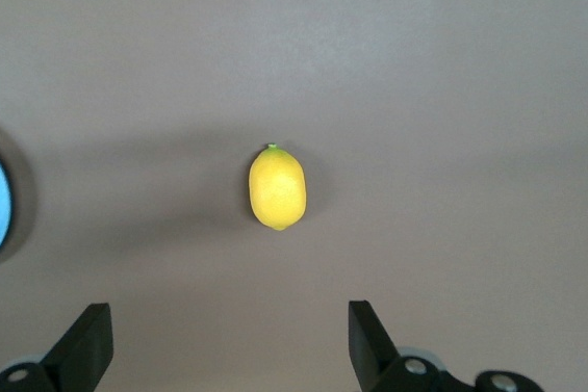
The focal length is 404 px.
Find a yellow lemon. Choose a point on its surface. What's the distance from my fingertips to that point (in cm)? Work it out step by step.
Where the fingertips would meet: pixel (230, 307), depth ≈ 16.4 cm
Yellow lemon: pixel (277, 187), depth ≈ 41.5 cm
Forward = object depth − fingertip depth = 41.5 − 16.4 = 25.1 cm
Right of the fingertips ≈ 3.1 cm
Down from the fingertips ≈ -3.2 cm
Total distance = √(forward² + right² + down²) = √(25.1² + 3.1² + (-3.2)²) = 25.5 cm
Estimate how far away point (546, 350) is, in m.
0.51
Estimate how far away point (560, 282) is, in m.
0.49
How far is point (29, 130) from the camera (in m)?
0.46
